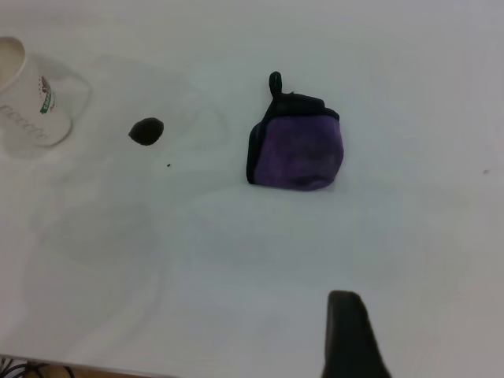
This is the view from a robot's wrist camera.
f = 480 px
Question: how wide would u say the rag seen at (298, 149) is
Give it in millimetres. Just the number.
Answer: 114

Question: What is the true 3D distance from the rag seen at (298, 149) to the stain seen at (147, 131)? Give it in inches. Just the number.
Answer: 7.9

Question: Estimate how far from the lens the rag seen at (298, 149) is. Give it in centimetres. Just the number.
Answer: 56.2

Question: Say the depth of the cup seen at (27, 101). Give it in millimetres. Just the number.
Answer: 559

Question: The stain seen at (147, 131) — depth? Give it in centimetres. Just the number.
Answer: 61.9

